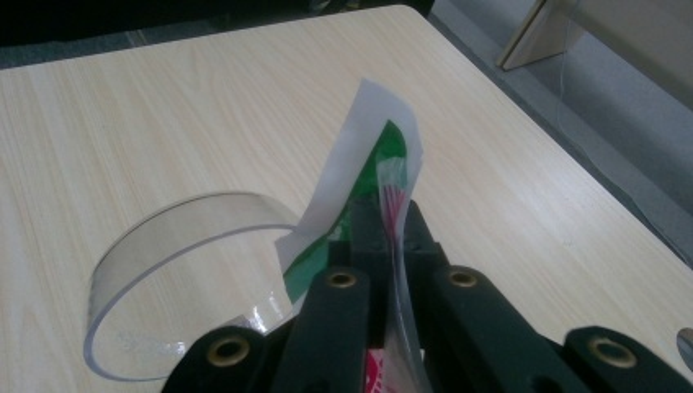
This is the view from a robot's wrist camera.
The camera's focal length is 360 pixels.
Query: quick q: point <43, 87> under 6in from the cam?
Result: No.
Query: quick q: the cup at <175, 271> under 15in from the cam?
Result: Yes.
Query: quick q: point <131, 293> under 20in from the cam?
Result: Yes.
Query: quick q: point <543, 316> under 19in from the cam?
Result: Yes.
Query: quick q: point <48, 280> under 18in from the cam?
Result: Yes.
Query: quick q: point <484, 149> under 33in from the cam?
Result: Yes.
